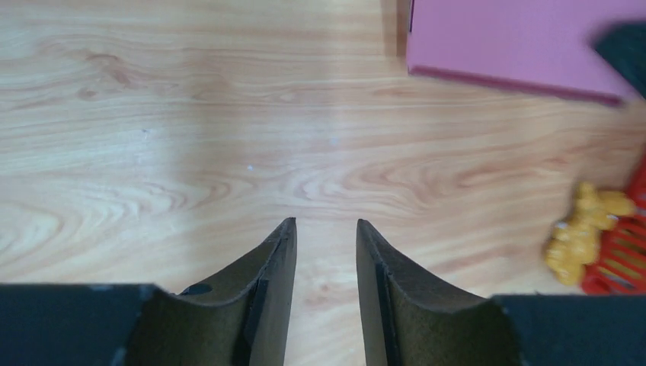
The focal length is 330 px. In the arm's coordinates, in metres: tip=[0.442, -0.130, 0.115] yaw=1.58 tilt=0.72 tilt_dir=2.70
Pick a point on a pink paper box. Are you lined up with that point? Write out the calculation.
Pink paper box: at (501, 43)
Going straight down, the gripper lands at: (276, 175)
Error right in the image ~ 0.107 m
Error up in the image ~ 0.087 m
Image right, in the arm's axes = (cos(yaw), sin(yaw)) = (cos(1.58), sin(1.58)) = (-0.009, 1.000)
Image up, in the arm's axes = (-sin(yaw), cos(yaw)) = (-1.000, -0.009)
Move = error right * image right + error up * image up = 0.107 * (-0.009, 1.000) + 0.087 * (-1.000, -0.009) = (-0.088, 0.106) m
New position = tip + move = (0.442, -0.130) + (-0.088, 0.106) = (0.354, -0.024) m
Length of the move = sqrt((-0.088)**2 + 0.106**2) = 0.138 m
Lined up (within 0.02 m)? 0.138 >= 0.02, so no
